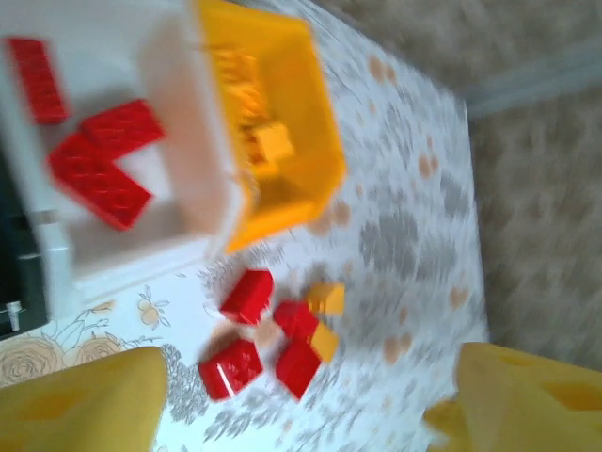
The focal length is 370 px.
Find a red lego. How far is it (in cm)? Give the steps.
Pixel: (235, 366)
Opposite edges: (206, 386), (256, 353)
Span in the image = sqrt((256 - 206)**2 + (386 - 353)**2) = 60 px
Real span ~ 4.8 cm
Depth = focal length * real span / span in the image = 370 * 4.8 / 60 = 29.6 cm
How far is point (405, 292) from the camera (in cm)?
53.7
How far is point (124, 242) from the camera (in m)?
0.268
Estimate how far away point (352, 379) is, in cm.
43.5
